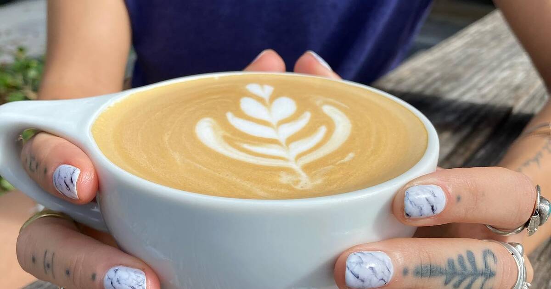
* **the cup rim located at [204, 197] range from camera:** 190 millimeters
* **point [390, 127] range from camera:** 253 millimeters
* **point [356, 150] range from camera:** 237 millimeters
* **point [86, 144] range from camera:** 221 millimeters
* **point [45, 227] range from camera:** 255 millimeters
